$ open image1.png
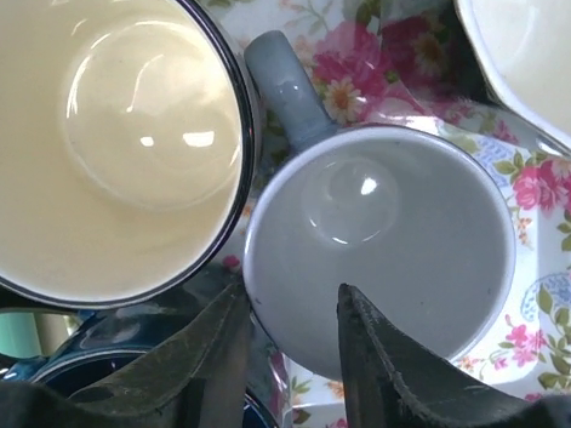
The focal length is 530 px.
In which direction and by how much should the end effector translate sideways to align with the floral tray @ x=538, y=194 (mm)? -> right: 103
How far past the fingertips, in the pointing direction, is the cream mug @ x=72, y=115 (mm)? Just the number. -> 90
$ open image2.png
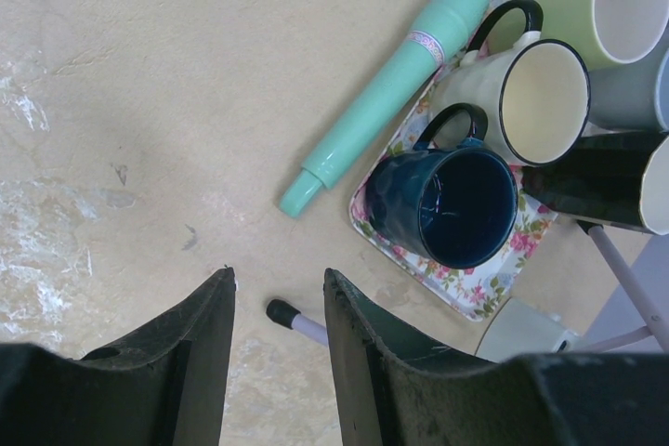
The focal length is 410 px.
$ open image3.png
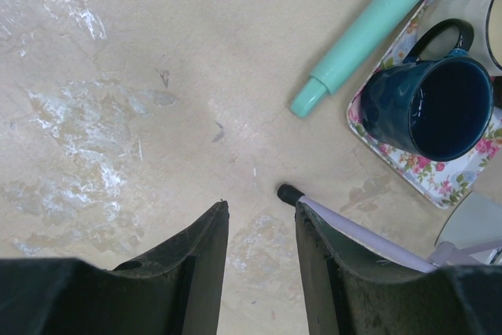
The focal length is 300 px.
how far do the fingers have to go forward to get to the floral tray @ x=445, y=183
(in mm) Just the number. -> 175
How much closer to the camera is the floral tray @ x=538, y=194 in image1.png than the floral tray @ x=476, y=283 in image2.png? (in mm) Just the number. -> 201
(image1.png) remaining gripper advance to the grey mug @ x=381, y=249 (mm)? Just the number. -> 50
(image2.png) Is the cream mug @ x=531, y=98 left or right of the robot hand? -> right
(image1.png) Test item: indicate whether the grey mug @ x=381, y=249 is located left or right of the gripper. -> right
